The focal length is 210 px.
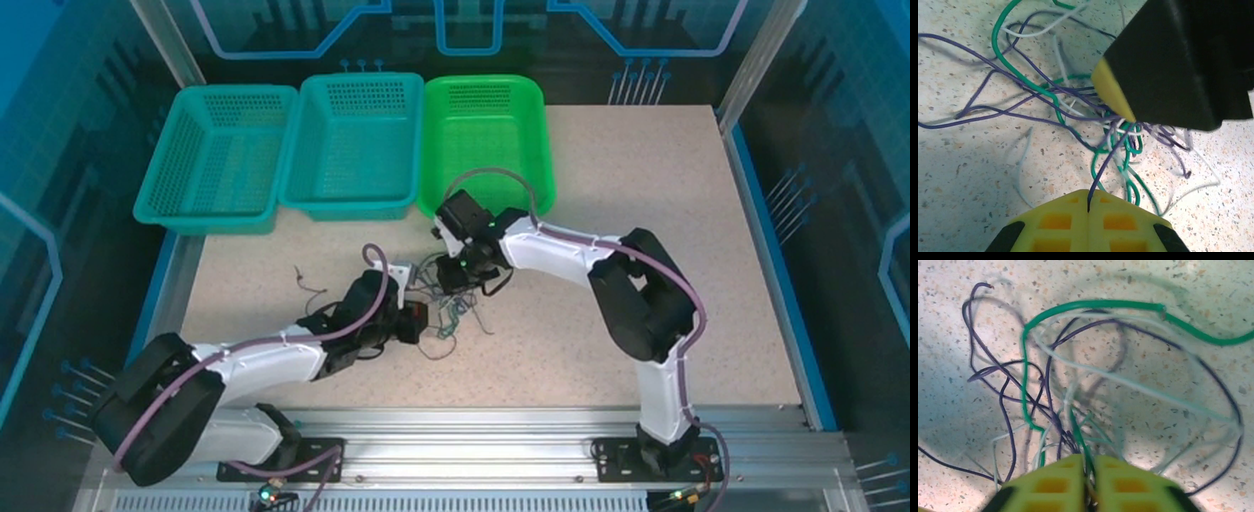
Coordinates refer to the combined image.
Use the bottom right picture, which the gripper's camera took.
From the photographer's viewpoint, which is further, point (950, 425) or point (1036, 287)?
point (950, 425)

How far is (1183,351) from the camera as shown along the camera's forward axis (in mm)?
99

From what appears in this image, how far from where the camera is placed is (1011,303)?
4.85 inches

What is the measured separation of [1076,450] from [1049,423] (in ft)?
0.077

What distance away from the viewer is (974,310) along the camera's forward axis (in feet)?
0.431

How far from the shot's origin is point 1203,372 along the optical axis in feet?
0.322

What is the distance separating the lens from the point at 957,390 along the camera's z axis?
145 millimetres

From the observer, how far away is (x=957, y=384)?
145 millimetres

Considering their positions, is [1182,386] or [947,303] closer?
[1182,386]

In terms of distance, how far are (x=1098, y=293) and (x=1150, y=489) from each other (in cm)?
9.3

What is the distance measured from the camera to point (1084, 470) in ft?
0.248

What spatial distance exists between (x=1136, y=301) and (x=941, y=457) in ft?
0.590

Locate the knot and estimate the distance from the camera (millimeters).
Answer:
(1071, 438), 123 millimeters

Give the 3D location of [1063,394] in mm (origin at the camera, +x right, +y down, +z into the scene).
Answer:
(-13, 4, 121)

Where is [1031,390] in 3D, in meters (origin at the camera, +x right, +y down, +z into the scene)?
(-0.035, 0.002, 0.128)

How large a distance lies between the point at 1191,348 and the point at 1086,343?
53 millimetres

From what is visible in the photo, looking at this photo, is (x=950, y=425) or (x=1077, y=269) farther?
(x=950, y=425)

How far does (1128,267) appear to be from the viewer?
10.1 cm
